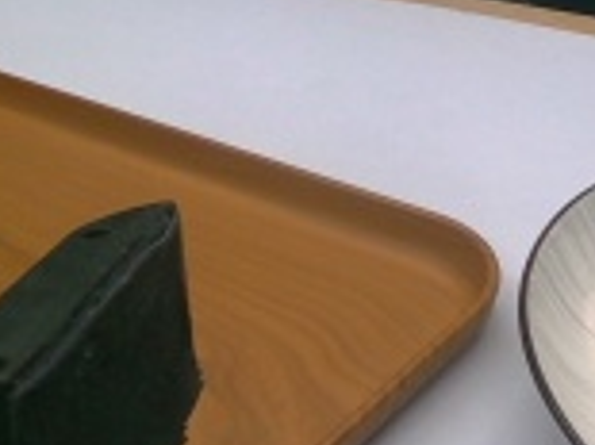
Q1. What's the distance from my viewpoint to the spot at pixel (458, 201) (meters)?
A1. Depth: 0.279 meters.

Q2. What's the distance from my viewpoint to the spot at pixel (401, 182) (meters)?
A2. Roughly 0.295 meters from the viewpoint.

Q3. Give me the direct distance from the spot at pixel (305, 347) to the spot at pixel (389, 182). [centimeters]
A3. Around 10.0 centimeters, point to point.

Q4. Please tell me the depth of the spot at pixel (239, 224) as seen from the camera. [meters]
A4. It's roughly 0.270 meters from the lens.

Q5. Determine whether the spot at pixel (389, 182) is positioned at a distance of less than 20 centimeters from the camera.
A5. nope

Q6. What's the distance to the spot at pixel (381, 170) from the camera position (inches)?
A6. 12.0 inches.

